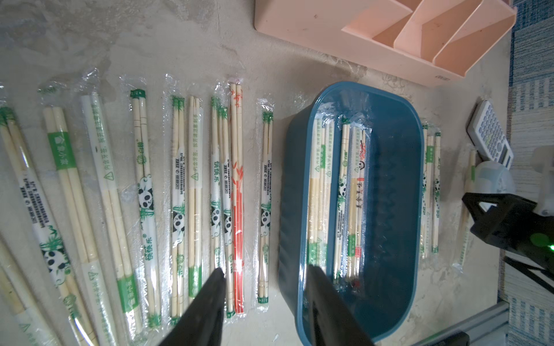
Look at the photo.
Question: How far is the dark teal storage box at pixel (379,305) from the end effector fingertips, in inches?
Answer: Around 9 inches to the dark teal storage box at pixel (379,305).

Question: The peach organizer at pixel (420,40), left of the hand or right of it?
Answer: Right.

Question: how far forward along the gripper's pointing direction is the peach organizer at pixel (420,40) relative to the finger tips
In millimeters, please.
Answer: About 250 millimeters along the axis.

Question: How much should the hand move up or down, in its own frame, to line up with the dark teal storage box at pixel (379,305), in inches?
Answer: The gripper's vertical error to the dark teal storage box at pixel (379,305), expressed in its own frame, is 6 inches down.

